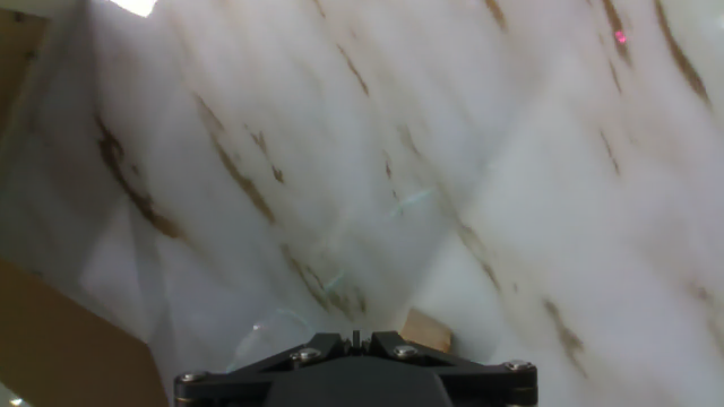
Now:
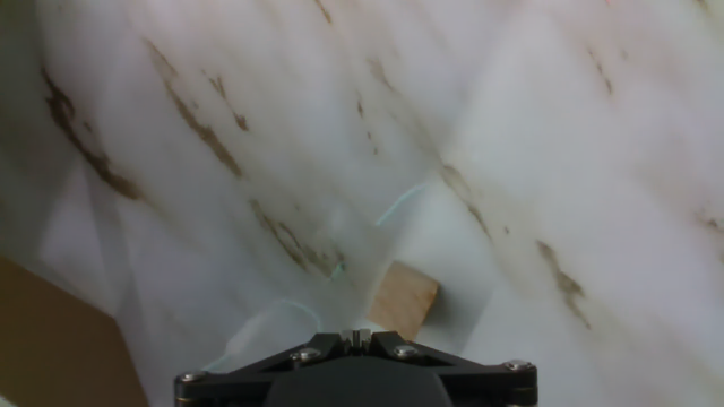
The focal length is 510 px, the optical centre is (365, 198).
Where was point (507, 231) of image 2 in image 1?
[516, 288]
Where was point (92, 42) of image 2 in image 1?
[144, 93]
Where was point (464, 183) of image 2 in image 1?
[479, 243]
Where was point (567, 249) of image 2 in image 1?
[569, 307]
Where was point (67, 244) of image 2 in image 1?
[107, 275]
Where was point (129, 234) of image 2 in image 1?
[167, 269]
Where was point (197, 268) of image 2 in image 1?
[229, 304]
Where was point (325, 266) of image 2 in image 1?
[346, 308]
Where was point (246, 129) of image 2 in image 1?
[282, 182]
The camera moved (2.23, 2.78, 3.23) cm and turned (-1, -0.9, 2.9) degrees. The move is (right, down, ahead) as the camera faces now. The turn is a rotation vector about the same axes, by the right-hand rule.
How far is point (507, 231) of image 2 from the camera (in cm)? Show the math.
In image 1: (516, 288)
Lens distortion: small
With the camera's turn undone = (516, 288) rotated by (1, 0.9, -2.9) degrees = (528, 271)
Parallax in y = 271 - 231 = 40 px
Pixels from centre = 271 - 198 = 73 px
Depth = (focal length * move down - pixels from centre * move ahead) / parallax = (510 * 2.78 - 73 * 3.23) / 40 = (1417.8 - 235.79) / 40 = 1182.01 / 40 = 29.6 cm
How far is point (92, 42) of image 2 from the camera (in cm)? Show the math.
In image 1: (144, 93)
Lens distortion: small
With the camera's turn undone = (144, 93) rotated by (1, 0.9, -2.9) degrees = (147, 96)
Parallax in x = 147 - 92 = 55 px
Pixels from centre = 147 - 365 = -218 px
Depth = (focal length * move right - pixels from centre * move ahead) / parallax = (510 * 2.23 - (-218) * 3.23) / 55 = (1137.3 - (-704.14)) / 55 = 1841.44 / 55 = 33.5 cm
